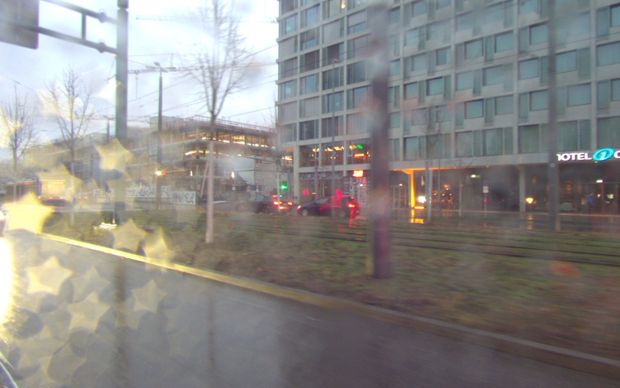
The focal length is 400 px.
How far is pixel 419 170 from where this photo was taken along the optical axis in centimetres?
4169

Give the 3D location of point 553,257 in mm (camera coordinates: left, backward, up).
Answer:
(-4843, -7721, -1224)

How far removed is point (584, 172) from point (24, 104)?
40.6 m

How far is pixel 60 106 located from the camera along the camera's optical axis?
16.6 metres

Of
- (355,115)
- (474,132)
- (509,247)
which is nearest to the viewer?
(509,247)

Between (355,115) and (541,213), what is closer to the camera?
(541,213)

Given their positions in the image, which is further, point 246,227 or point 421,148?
point 421,148

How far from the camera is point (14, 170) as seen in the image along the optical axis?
2347cm

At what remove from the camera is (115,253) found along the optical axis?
9.49m

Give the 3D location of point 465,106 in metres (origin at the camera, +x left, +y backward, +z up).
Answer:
(-14.96, -37.36, 8.15)

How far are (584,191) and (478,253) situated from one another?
1217 inches

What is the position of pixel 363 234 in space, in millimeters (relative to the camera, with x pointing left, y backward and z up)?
(-1800, -13119, -1286)

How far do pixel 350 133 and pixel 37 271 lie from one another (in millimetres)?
43821

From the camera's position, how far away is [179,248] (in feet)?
31.4

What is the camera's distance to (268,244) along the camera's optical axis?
35.8 feet

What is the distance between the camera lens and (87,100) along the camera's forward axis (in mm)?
16888

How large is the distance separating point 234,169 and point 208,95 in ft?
229

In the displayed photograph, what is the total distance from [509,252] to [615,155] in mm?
28132

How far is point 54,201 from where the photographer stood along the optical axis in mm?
46682

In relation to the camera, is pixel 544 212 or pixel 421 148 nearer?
pixel 544 212

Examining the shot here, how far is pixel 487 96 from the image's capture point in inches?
1404

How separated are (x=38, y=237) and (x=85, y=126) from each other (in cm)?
561

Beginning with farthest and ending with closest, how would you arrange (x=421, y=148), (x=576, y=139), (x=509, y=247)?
(x=421, y=148) > (x=576, y=139) > (x=509, y=247)
